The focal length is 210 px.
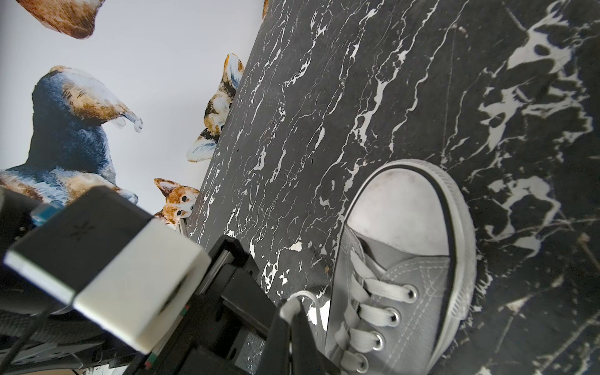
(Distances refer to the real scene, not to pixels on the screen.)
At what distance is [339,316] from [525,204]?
0.134m

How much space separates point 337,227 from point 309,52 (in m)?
0.253

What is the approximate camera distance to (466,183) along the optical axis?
146 mm

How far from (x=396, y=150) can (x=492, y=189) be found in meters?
0.071

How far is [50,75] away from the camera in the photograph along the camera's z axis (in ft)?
1.334

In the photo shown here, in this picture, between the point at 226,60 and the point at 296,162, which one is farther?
the point at 226,60

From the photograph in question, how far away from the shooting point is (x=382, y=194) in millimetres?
144

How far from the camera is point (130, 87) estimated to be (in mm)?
474

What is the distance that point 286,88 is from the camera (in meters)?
0.346

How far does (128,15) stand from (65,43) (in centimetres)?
12.6

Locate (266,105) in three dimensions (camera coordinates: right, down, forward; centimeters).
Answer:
(-4.7, -14.5, 38.8)

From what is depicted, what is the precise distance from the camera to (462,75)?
0.527 feet

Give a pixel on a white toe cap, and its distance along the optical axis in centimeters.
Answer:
(402, 208), 13.2 centimeters

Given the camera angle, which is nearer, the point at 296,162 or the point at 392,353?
the point at 392,353

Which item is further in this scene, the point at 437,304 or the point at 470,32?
the point at 470,32

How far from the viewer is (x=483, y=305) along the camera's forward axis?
12.8 centimetres

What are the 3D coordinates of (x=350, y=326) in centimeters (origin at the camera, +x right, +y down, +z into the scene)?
(3.8, 8.2, 13.5)

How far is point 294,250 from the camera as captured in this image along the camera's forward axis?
25.8 cm
